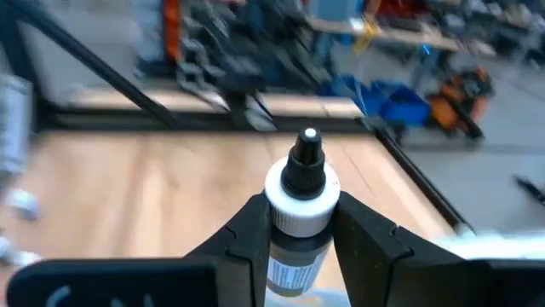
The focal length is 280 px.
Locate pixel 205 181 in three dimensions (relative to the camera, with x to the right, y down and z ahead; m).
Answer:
(-0.119, 0.047, 0.485)

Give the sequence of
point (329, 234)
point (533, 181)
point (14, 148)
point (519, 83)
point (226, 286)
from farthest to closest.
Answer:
point (519, 83), point (533, 181), point (14, 148), point (329, 234), point (226, 286)

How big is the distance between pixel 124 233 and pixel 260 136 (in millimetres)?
335

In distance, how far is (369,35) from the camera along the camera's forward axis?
2.09m

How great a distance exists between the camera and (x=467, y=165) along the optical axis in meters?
2.37

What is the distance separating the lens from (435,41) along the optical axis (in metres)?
2.37

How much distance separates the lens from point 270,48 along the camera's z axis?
38.5 centimetres

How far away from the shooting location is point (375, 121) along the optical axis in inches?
28.98

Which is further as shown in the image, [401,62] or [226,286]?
[401,62]

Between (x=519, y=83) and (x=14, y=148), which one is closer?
(x=14, y=148)

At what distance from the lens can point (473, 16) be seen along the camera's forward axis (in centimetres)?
336.8

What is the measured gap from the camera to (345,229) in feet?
0.28

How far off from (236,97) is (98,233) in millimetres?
346

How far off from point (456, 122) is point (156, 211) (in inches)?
114.46

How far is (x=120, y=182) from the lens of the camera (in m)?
0.45

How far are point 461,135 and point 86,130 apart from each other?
3.19 meters

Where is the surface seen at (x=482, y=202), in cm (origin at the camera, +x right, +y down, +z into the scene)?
(154.2, 35.5, 202.1)

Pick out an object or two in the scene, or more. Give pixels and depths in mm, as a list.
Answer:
- white collar (297, 223): 92 mm
